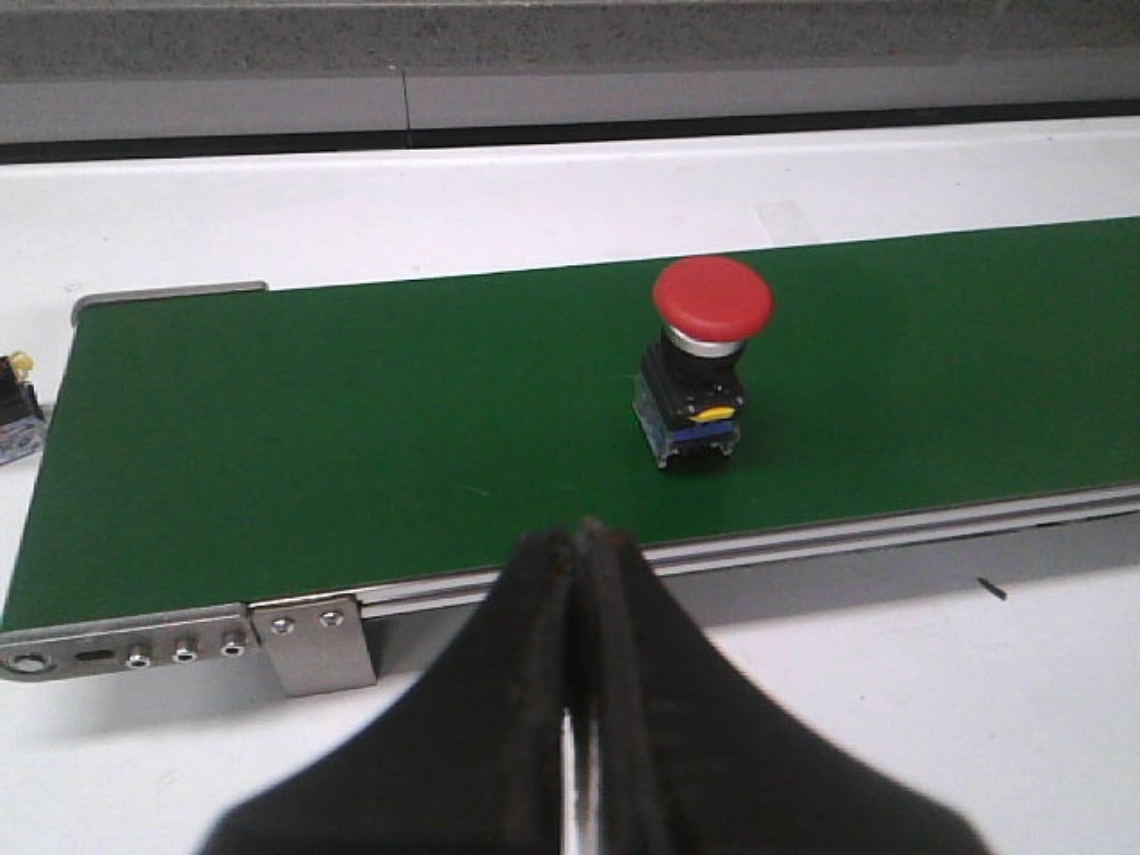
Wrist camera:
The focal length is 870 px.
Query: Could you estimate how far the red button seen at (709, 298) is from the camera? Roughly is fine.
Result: 0.27 m
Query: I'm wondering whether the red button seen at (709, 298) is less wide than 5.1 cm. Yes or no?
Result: Yes
